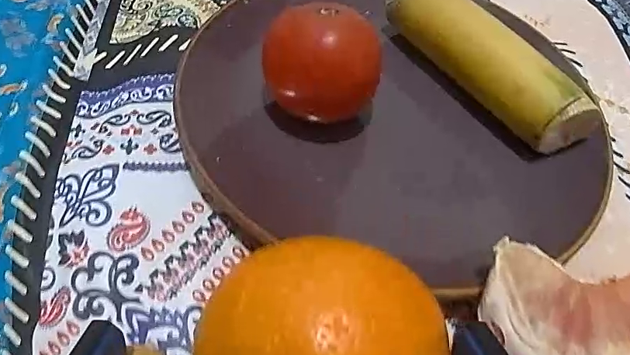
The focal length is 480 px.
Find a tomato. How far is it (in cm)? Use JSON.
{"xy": [321, 51], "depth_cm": 17.0}
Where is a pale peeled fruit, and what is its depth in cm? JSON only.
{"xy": [593, 339], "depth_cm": 13.0}
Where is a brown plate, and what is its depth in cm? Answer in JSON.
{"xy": [425, 178], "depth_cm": 18.7}
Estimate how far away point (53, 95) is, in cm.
19.9
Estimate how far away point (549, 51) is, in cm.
21.6
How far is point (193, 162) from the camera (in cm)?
16.8
